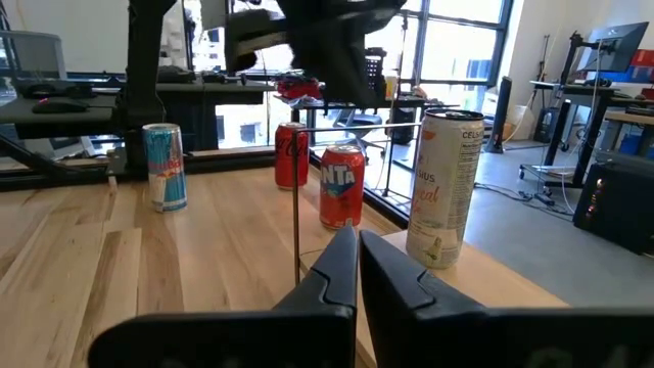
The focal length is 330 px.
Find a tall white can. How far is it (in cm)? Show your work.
Pixel: (446, 189)
Edge pixels: (414, 183), (471, 193)
Size in the image = √((471 - 414)² + (193 - 183)²) = 58 px
Actual size ≈ 5.4 cm
Depth = focal length × actual size / size in the image = 330 × 5.4 / 58 = 30.7 cm
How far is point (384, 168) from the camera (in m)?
3.621
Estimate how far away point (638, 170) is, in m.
2.264
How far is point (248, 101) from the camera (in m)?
1.159
